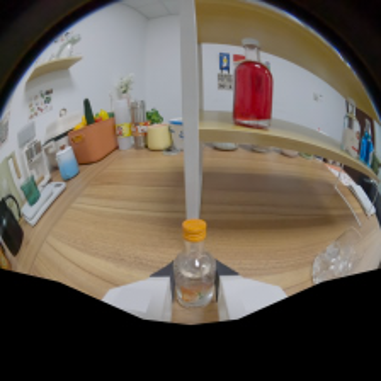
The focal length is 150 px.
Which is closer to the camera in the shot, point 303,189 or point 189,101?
point 189,101

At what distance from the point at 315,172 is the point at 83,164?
2.957 ft

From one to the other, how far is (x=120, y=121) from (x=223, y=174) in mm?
453

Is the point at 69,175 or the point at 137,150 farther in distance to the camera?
the point at 137,150

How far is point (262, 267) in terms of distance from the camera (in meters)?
0.164

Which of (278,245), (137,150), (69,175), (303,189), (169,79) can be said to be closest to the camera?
(278,245)

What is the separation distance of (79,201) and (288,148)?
407 mm

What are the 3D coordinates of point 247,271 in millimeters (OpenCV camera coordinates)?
(74, 104, 164)

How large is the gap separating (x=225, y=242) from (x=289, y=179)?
0.961 ft

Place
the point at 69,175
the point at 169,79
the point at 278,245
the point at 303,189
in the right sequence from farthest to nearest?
the point at 169,79
the point at 69,175
the point at 303,189
the point at 278,245

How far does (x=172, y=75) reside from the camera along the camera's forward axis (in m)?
1.420

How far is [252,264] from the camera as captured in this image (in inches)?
6.74

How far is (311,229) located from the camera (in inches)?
8.04

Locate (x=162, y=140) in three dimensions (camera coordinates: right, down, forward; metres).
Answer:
(-0.101, -0.185, 0.508)

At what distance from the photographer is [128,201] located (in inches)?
11.39

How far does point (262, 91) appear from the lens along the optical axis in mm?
93

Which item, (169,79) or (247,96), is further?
(169,79)

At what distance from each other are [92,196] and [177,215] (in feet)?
0.730

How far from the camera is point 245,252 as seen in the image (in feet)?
0.618

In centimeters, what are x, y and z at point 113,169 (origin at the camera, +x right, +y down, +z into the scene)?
(-24.5, -7.0, 42.1)

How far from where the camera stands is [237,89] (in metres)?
0.103

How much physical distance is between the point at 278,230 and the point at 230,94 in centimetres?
184.7

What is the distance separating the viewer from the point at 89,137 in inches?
16.13
